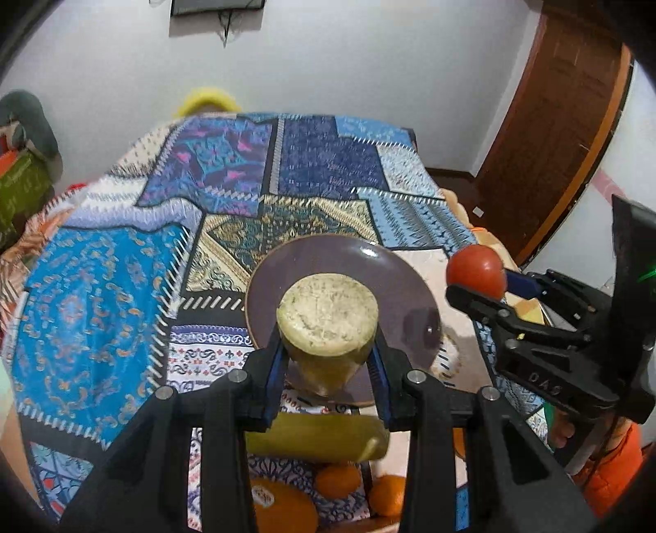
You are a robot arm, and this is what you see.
Can you tell how far pixel x=341, y=349 is from the camera? A rough figure will do.
Answer: roughly 83 millimeters
Which one is farther, camera-wise: pixel x=509, y=329 or pixel x=444, y=201?
Answer: pixel x=444, y=201
What's the camera depth reading for pixel x=425, y=317? A rough figure will do.
Answer: roughly 248 millimeters
Depth of pixel x=254, y=205 from the viewer? A rough figure will do.
Answer: roughly 335 millimeters
which is nearer, pixel x=233, y=192 or pixel x=358, y=104
Answer: pixel x=233, y=192
What's the length of the vector from pixel x=358, y=104 to pixel x=254, y=205? A rough figure will do.
Answer: roughly 1187 millimeters
